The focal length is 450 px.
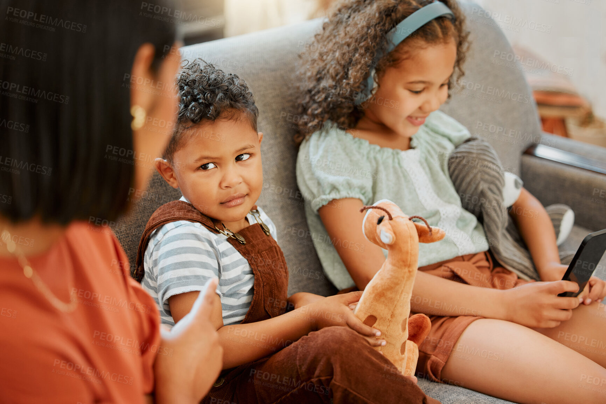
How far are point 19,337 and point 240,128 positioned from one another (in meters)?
0.44

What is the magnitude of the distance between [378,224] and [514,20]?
7.93ft

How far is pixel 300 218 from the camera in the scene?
108cm

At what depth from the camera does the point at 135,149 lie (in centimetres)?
46

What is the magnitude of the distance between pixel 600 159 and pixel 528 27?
148 cm

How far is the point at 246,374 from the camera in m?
0.73

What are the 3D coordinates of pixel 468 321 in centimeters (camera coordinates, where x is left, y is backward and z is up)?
(-34, -93, -25)

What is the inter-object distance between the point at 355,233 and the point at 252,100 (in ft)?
1.15

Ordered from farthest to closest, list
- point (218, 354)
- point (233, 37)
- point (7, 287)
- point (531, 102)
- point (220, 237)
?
point (531, 102), point (233, 37), point (220, 237), point (218, 354), point (7, 287)

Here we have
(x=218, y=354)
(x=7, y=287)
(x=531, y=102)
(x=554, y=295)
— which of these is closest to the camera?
(x=7, y=287)

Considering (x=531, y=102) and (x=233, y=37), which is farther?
(x=531, y=102)

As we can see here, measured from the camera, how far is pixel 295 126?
1107 mm

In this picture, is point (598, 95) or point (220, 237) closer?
point (220, 237)

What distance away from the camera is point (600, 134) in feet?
8.84

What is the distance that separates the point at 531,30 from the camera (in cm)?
270

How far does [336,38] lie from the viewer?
109 centimetres

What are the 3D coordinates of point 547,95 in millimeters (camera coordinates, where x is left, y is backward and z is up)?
(-1437, -2639, 626)

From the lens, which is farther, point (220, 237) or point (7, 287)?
point (220, 237)

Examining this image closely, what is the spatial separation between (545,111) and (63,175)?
2.86m

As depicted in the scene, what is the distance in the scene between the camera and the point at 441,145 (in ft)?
4.01

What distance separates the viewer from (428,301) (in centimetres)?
97

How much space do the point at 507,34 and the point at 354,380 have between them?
2740 mm

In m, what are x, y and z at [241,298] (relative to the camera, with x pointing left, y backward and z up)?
(0.11, -0.78, -0.17)
